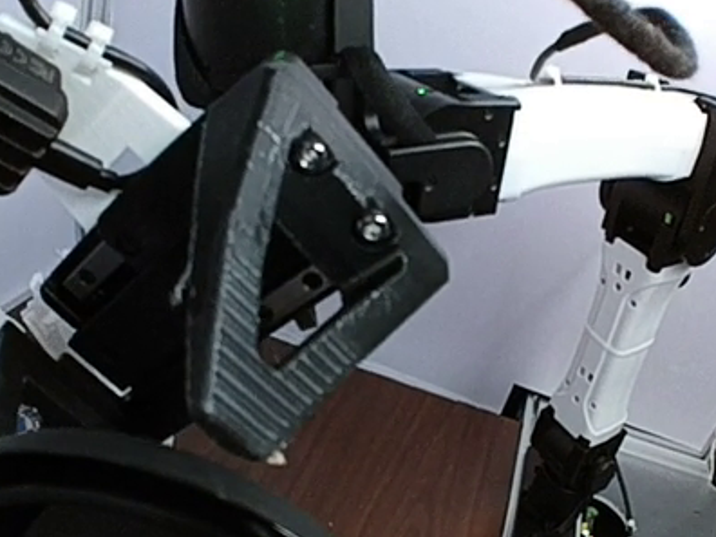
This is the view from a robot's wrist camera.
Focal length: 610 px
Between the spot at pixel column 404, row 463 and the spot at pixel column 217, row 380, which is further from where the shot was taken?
The spot at pixel column 404, row 463.
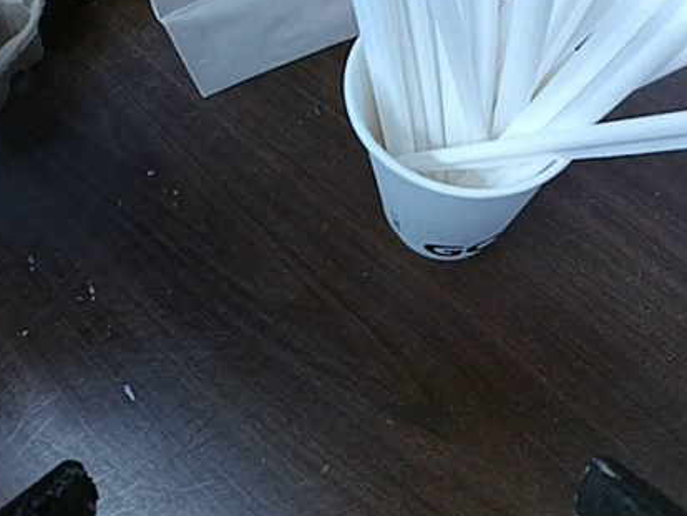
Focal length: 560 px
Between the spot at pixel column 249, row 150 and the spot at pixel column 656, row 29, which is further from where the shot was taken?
The spot at pixel column 249, row 150.
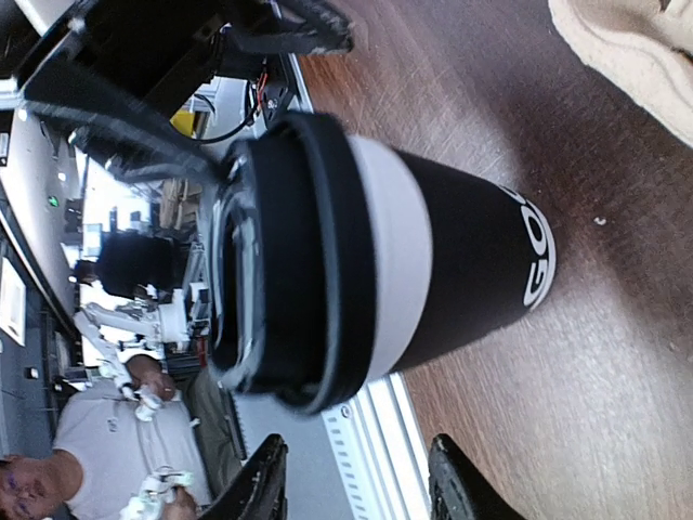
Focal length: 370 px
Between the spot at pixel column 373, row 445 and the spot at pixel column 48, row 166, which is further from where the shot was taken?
The spot at pixel column 48, row 166.
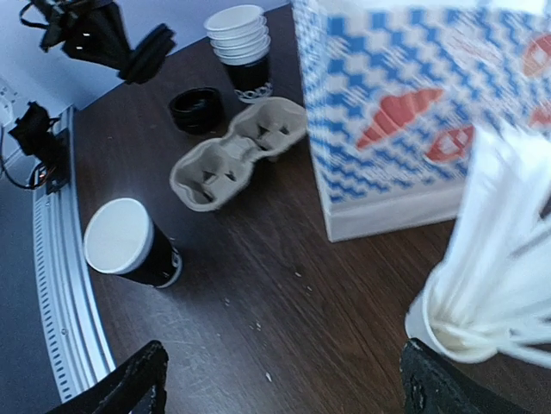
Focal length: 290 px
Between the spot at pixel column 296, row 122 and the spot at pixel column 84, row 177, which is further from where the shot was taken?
The spot at pixel column 84, row 177.
